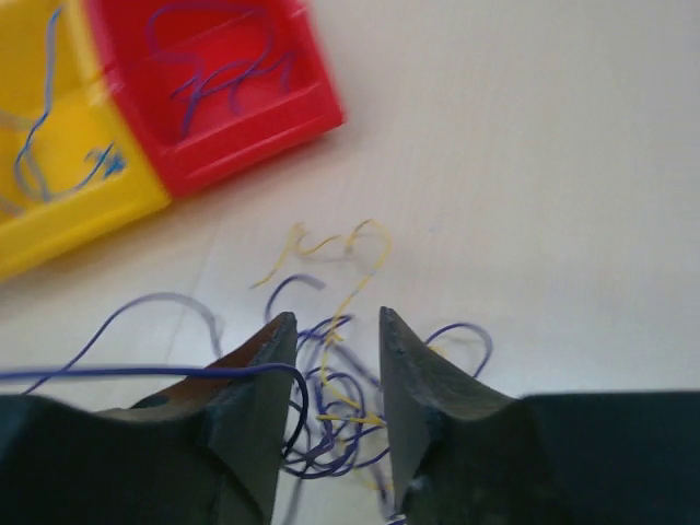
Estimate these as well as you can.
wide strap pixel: Not in frame.
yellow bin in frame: Yes.
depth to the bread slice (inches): Not in frame.
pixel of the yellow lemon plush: No yellow lemon plush in this image.
